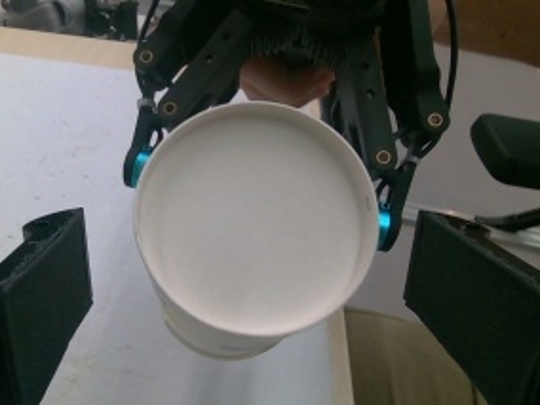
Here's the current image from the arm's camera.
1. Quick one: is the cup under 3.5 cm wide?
no
